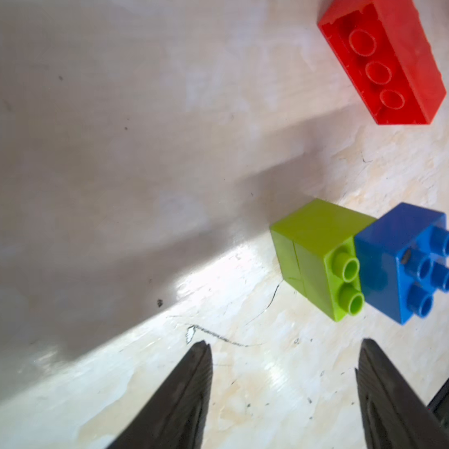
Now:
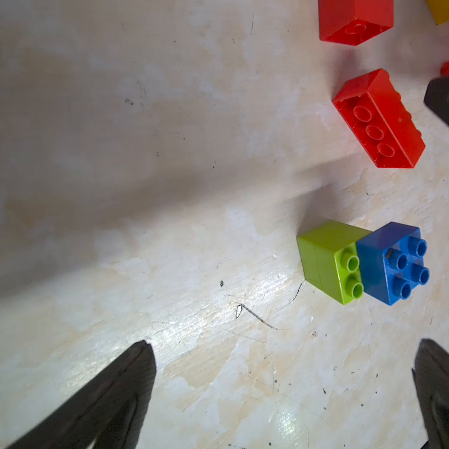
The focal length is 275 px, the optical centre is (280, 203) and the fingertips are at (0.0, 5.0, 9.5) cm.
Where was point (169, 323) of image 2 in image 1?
[77, 373]
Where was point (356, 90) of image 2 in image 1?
[354, 3]
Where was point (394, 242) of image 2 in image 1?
[412, 237]
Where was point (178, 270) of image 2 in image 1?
[81, 294]
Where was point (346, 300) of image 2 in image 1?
[339, 316]
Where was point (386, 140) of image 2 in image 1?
[393, 84]
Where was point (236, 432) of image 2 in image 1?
out of view
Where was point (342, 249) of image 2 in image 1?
[335, 249]
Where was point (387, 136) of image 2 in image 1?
[396, 79]
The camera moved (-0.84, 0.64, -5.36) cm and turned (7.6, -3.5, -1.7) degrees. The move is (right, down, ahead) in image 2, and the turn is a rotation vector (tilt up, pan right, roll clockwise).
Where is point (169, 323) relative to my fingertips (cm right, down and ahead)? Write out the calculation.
Same point in image 1: (77, 373)
Lens distortion: small
Without the rotation = (77, 373) rotated by (-7.6, 3.5, 1.7) degrees = (79, 412)
Disparity in x = 79 − 169 = -90 px
Pixels from centre = 79 − 280 = -201 px
Depth = (focal length × move right − pixels from centre × move ahead) ÷ disparity = (275 × (-0.84) − (-201) × (-5.36)) ÷ (-90) = (-231 − 1077.36) ÷ (-90) = -1308.36 ÷ (-90) = 14.5 cm
Right of the camera ≈ -5.9 cm
Down from the camera ≈ 6.0 cm
Offset = (right, down, depth) − fingertips = (-5.9, 6.0, 14.5) − (0.0, 5.0, 9.5) = (-5.9, 1.0, 5.0) cm
Between the fingers? no
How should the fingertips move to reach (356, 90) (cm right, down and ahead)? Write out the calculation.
Same point in image 1: (354, 3)
Lens distortion: small
Without the rotation = (354, 3) rotated by (-7.6, 3.5, 1.7) degrees = (371, 53)
Disparity in y = 53 − 90 = -37 px
Pixels from centre = 53 − 203 = -150 px
Depth = (focal length × move down − pixels from centre × move ahead) ÷ disparity = (275 × 0.64 − (-150) × (-5.36)) ÷ (-37) = (176 − 804) ÷ (-37) = -628 ÷ (-37) = 17.0 cm
Right of the camera ≈ 4.7 cm
Down from the camera ≈ -6.5 cm
Offset = (right, down, depth) − fingertips = (4.7, -6.5, 17.0) − (0.0, 5.0, 9.5) = (4.7, -11.5, 7.5) cm
Between the fingers? no
